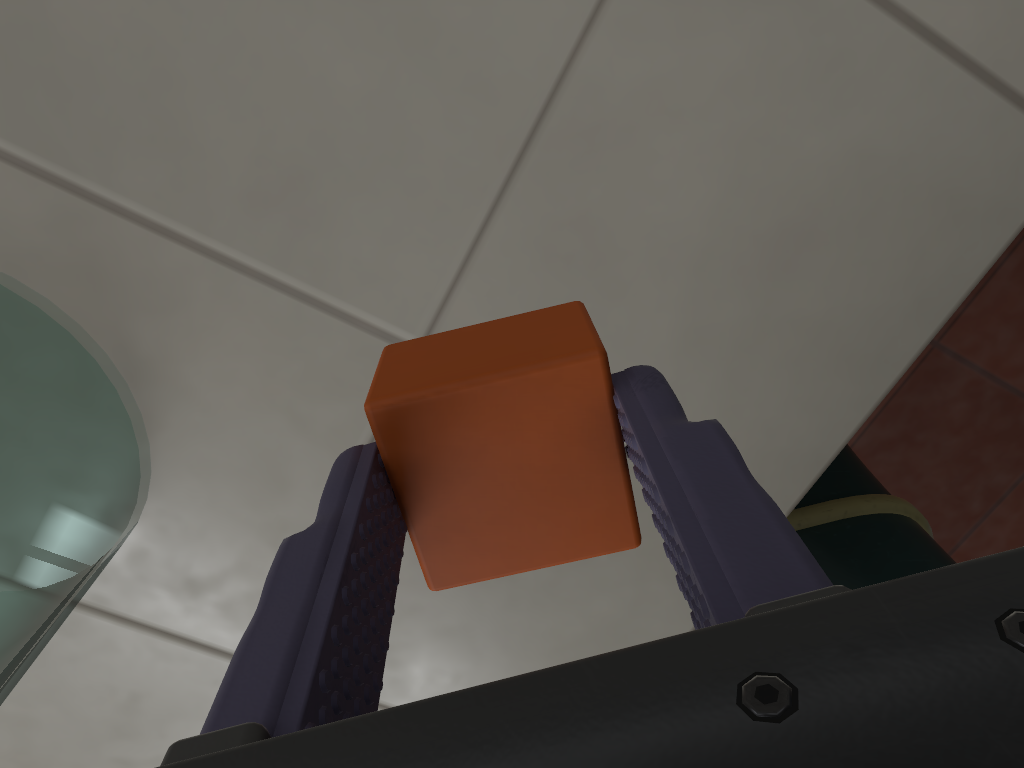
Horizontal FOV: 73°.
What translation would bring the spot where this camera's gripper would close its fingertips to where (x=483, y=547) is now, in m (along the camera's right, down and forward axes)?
(-0.005, 0.023, 0.000)

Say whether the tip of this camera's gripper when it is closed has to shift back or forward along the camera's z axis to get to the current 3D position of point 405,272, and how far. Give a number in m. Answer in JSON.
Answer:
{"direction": "forward", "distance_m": 0.160}

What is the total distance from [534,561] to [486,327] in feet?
0.179

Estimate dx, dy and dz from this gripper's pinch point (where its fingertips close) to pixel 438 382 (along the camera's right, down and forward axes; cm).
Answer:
(-1.3, -1.4, -1.4)

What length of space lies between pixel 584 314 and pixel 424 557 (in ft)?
0.212

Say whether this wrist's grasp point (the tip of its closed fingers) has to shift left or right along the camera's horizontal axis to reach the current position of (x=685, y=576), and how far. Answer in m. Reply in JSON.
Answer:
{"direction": "right", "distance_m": 0.026}

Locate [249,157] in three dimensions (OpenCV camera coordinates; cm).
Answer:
(-11.0, -9.5, 28.9)

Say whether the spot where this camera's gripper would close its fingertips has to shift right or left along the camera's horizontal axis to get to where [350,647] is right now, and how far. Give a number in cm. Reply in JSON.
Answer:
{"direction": "left", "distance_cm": 2.3}

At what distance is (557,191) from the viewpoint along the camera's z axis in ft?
0.985

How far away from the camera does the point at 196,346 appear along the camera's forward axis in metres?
0.321

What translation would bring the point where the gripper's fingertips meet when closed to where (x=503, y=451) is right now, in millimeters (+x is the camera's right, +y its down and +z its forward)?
(0, 0, -10)

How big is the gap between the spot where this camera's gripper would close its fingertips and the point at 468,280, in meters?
0.175

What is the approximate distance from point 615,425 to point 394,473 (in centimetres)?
4.7

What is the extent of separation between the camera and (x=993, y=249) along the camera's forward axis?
1.051ft

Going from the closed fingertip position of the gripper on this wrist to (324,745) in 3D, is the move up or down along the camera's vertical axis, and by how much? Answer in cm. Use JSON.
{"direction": "down", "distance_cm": 2.0}

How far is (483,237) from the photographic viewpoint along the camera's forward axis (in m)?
0.307

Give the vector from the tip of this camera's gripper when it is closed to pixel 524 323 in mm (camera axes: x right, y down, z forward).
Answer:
(4, -27, 5)

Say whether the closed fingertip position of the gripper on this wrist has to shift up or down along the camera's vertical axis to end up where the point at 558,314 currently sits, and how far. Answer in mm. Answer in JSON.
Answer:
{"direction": "up", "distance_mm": 29}

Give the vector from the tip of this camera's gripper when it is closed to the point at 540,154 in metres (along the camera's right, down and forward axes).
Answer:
(0.014, -0.111, 0.142)

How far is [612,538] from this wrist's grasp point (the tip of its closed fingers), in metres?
0.032
